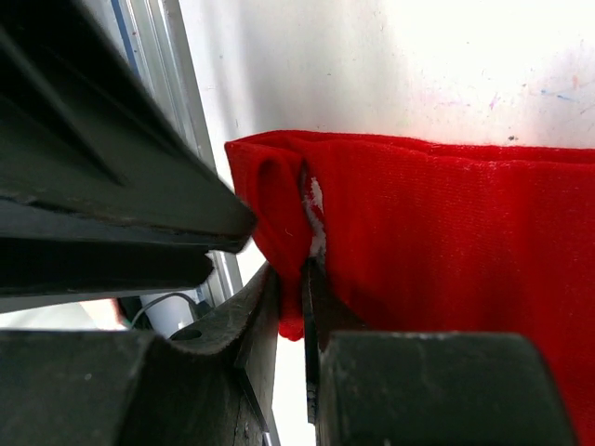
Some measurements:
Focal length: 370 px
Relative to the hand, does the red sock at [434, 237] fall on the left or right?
Right.

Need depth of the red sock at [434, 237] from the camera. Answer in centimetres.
9.3cm.

